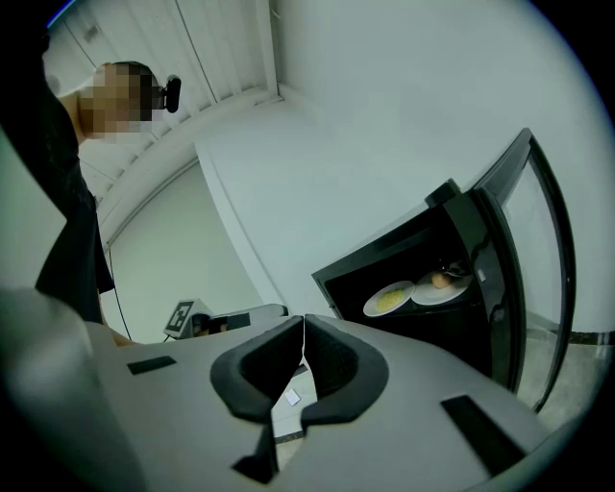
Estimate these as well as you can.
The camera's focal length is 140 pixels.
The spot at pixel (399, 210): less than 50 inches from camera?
yes
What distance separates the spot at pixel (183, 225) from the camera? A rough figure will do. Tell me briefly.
Close to 41 inches.
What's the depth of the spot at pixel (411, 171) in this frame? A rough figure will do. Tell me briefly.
26 inches from the camera.
